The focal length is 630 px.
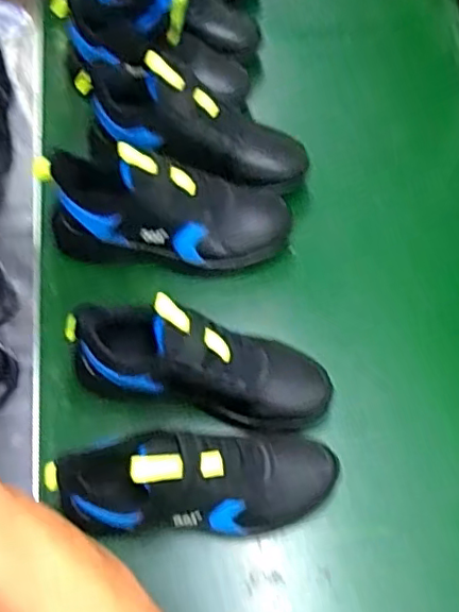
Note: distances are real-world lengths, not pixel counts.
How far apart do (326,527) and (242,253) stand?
31.5 cm

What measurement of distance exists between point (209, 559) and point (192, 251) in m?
0.336

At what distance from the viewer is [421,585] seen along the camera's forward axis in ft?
1.952

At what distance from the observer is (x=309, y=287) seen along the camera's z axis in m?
0.745

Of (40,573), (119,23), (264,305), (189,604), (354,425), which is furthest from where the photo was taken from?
(119,23)

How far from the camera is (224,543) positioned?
603mm

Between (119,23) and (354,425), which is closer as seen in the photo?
(354,425)

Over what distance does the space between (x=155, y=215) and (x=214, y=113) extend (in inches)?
5.54

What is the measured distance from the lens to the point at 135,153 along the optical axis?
2.209 ft

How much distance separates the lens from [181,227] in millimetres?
708

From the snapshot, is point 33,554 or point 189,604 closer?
point 33,554

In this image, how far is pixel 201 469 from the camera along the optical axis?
1.792ft

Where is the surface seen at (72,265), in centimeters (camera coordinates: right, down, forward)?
(-18.1, -4.5, 73.9)

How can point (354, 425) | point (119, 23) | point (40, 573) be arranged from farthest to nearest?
point (119, 23) > point (354, 425) > point (40, 573)

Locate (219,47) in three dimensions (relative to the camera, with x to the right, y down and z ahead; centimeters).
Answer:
(-1.3, -32.7, 86.9)

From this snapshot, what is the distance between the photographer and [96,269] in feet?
2.432

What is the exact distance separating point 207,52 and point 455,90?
1.095 ft

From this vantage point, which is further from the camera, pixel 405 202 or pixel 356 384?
pixel 405 202

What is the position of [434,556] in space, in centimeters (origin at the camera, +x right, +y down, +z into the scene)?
(20.8, 25.3, 60.7)

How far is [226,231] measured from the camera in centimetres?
71.7

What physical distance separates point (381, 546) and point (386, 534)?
0.013m

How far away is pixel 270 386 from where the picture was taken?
2.056 feet

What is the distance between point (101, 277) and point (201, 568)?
0.348m
